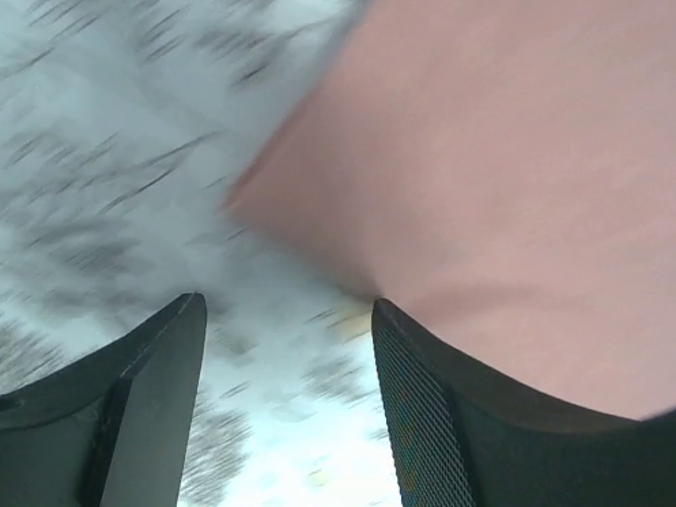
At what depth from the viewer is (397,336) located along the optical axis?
0.116 meters

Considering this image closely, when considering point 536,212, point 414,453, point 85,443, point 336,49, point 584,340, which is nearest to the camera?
point 85,443

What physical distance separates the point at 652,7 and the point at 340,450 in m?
0.155

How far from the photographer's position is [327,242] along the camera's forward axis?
146mm

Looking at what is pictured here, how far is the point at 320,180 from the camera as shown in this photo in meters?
0.138

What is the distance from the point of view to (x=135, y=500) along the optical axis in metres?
0.086

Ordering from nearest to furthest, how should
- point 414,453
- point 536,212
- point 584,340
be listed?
point 414,453 → point 536,212 → point 584,340

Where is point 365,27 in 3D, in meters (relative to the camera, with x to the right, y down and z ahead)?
(0.006, -0.052, 0.124)

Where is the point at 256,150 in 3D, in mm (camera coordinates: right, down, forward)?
(-21, -26, 133)

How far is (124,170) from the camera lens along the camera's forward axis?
13.0cm

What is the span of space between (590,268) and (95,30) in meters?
0.148

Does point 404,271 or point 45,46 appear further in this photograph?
point 404,271

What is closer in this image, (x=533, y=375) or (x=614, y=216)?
(x=614, y=216)

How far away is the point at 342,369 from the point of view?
6.62 inches

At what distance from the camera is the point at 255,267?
0.148 metres

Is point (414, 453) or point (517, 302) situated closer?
point (414, 453)

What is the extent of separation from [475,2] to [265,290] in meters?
0.090

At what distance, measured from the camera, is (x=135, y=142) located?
0.127 metres

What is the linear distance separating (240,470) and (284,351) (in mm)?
53

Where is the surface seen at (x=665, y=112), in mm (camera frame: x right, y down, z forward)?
(84, -37, 144)

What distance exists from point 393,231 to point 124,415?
0.290 feet

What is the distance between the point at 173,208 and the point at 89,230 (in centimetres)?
2.3

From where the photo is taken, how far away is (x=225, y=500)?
188 millimetres
